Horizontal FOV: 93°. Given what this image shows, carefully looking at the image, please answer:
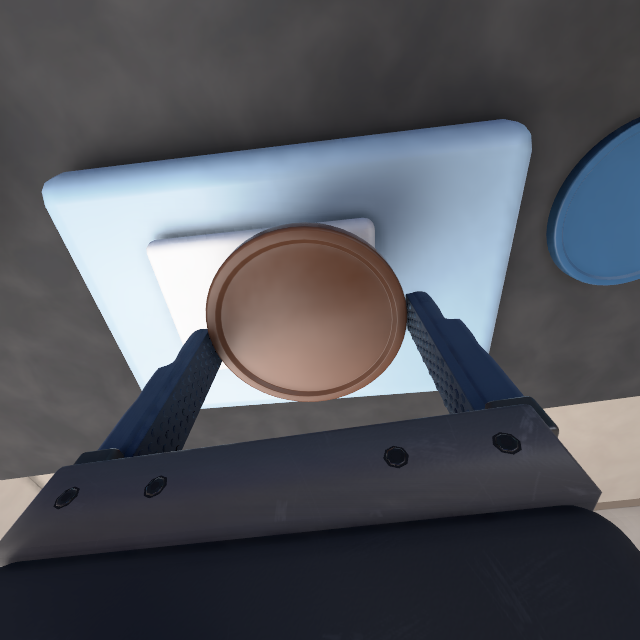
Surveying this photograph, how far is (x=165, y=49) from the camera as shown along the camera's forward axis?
0.17m

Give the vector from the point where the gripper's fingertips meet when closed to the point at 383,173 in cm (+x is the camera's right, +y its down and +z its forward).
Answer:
(4.2, -8.7, 1.7)

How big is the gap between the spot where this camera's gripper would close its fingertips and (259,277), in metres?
0.04

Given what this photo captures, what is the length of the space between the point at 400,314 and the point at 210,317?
0.292 ft

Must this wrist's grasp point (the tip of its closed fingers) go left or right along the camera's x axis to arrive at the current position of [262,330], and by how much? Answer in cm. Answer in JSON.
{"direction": "left", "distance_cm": 2.3}

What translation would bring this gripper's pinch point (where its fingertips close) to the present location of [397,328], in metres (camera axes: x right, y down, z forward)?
(0.043, 0.000, -0.010)

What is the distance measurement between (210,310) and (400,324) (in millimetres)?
89

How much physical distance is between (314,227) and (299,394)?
0.297 ft

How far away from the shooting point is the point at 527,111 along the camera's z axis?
7.31 inches

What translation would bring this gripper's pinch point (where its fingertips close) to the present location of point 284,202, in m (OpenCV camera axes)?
(-0.016, -0.074, 0.025)

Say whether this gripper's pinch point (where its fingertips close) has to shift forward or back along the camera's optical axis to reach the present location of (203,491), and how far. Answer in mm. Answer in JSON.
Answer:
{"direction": "back", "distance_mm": 94}

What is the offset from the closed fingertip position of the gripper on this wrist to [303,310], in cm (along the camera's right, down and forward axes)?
(-0.2, -0.8, -1.3)

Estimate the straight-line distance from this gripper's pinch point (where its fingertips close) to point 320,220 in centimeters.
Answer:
7.1

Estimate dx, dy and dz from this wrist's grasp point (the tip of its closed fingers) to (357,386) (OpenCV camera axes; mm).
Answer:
(26, 32, 8)

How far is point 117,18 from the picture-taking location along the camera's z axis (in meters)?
0.17

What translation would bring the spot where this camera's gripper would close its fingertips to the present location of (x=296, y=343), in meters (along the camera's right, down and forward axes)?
(-0.006, 0.008, -0.004)

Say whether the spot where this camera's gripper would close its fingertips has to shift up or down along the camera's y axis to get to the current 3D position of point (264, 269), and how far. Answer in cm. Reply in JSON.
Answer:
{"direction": "up", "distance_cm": 2.6}

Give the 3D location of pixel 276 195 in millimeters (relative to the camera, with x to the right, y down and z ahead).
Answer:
(-26, -73, 177)

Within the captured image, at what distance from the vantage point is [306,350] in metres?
0.15

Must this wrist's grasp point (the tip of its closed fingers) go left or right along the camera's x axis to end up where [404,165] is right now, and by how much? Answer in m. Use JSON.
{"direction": "right", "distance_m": 0.053}
